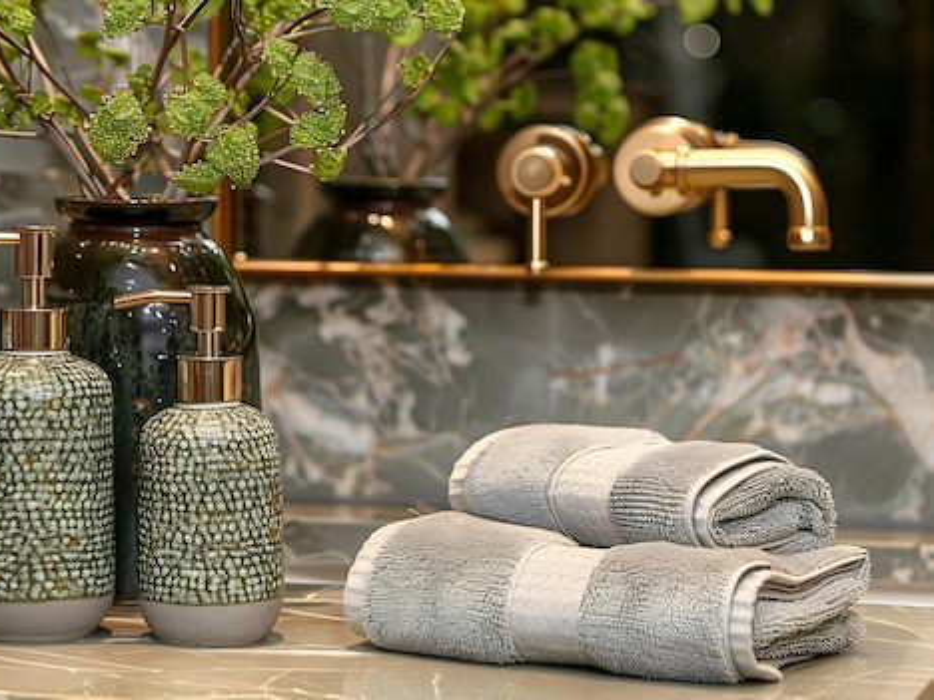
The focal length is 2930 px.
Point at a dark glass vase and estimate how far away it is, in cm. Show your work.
Location: (142, 330)
Edges: (130, 601), (142, 202)
Size in the image = √((142 − 130)² + (601 − 202)²) = 399 px
True size ≈ 19.1 cm
Depth = focal length × true size / size in the image = 2930 × 19.1 / 399 = 140.3 cm
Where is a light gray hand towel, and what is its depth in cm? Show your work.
Location: (599, 599)
Edges: (348, 587), (859, 619)
Size in the image = √((859 − 348)² + (619 − 587)²) = 512 px
True size ≈ 22.4 cm
Depth = focal length × true size / size in the image = 2930 × 22.4 / 512 = 128.2 cm
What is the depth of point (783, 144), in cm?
154.0
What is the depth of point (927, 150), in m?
1.520
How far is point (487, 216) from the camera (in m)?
1.584
